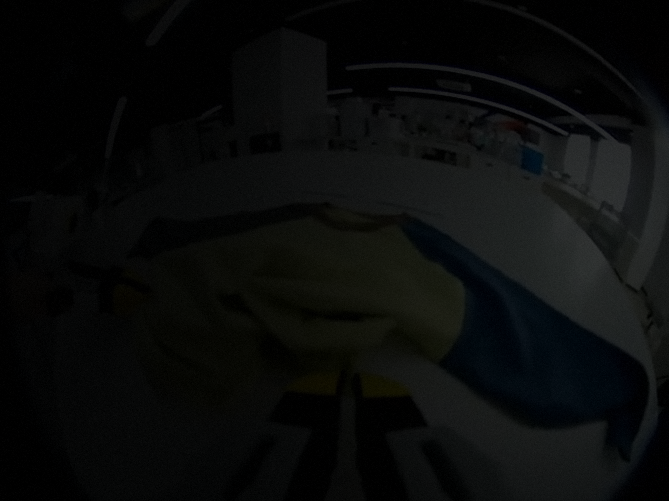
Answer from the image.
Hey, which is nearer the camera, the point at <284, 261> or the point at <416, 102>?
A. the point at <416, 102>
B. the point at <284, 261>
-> B. the point at <284, 261>
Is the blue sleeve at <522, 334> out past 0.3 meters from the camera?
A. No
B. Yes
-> A. No
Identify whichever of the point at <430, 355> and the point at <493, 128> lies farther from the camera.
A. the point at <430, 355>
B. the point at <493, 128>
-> B. the point at <493, 128>
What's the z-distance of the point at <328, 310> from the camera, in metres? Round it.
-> 0.1 meters
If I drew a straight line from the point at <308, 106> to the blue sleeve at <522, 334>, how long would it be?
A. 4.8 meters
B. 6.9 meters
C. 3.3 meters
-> C. 3.3 meters
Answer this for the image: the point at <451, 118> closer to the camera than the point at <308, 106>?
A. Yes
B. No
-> B. No
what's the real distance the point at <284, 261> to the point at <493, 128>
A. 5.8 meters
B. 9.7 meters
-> A. 5.8 meters
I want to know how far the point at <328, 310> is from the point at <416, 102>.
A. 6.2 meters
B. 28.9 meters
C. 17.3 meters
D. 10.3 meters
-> A. 6.2 meters
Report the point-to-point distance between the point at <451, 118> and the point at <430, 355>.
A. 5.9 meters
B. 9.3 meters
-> A. 5.9 meters
